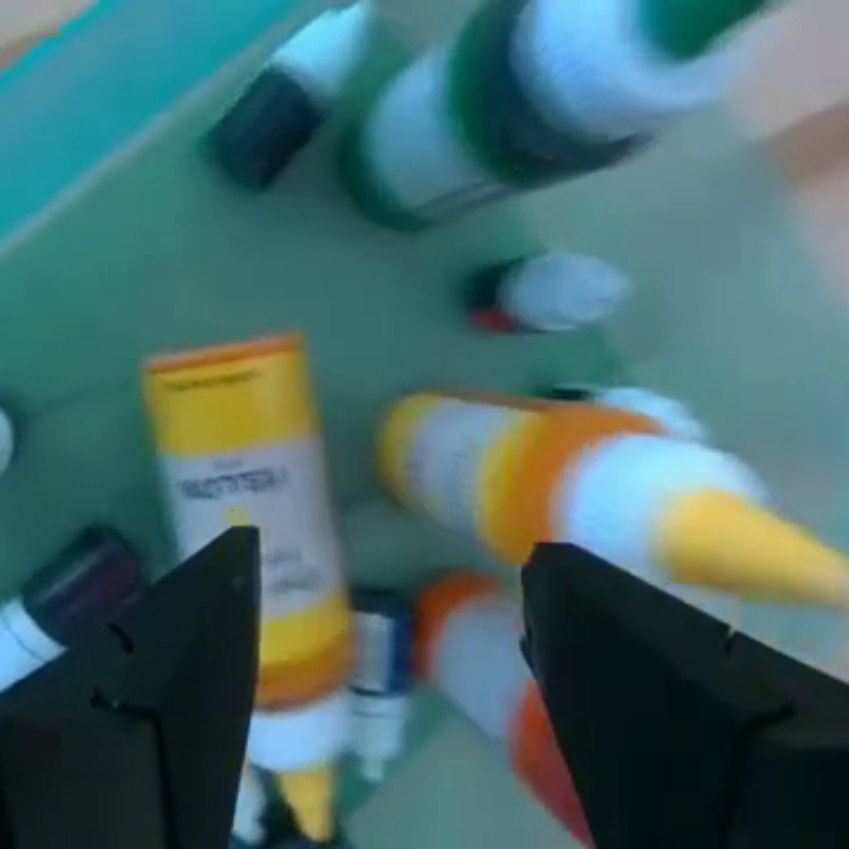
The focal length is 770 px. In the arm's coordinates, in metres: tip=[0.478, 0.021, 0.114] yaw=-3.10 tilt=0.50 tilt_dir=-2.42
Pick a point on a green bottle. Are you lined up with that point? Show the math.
Green bottle: pixel (543, 95)
Going straight down, the gripper lands at: (273, 511)
Offset right in the picture ≈ 0.024 m
Offset up in the picture ≈ 0.069 m
Picture right, in the arm's axes = (cos(yaw), sin(yaw)) = (cos(-3.10), sin(-3.10)) = (-0.999, -0.042)
Picture up, in the arm's axes = (-sin(yaw), cos(yaw)) = (0.042, -0.999)
Move = offset right * picture right + offset up * picture up = 0.024 * (-0.999, -0.042) + 0.069 * (0.042, -0.999) = (-0.021, -0.070) m
Target = tip + move = (0.478, 0.021) + (-0.021, -0.070) = (0.457, -0.049) m
Distance to move = sqrt((-0.021)^2 + (-0.070)^2) = 0.073 m
Lined up (within 0.02 m)? 0.073 >= 0.02, so no
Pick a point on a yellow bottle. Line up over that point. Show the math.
Yellow bottle: pixel (227, 392)
Going straight down, the gripper lands at: (273, 511)
Offset right in the picture ≈ -0.010 m
Offset up in the picture ≈ 0.024 m
Picture right, in the arm's axes = (cos(yaw), sin(yaw)) = (cos(-3.10), sin(-3.10)) = (-0.999, -0.042)
Picture up, in the arm's axes = (-sin(yaw), cos(yaw)) = (0.042, -0.999)
Move = offset right * picture right + offset up * picture up = -0.010 * (-0.999, -0.042) + 0.024 * (0.042, -0.999) = (0.011, -0.024) m
Target = tip + move = (0.478, 0.021) + (0.011, -0.024) = (0.489, -0.003) m
Distance to move = sqrt(0.011^2 + (-0.024)^2) = 0.026 m
Already lined up (within 0.02 m)? 0.026 >= 0.02, so no
